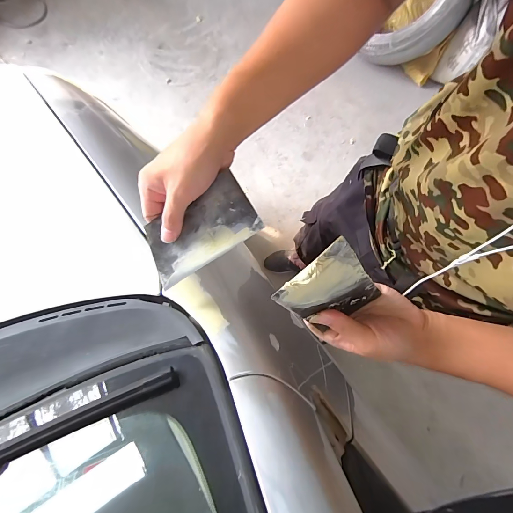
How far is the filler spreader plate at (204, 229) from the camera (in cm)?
33.4
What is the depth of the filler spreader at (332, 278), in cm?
28.2
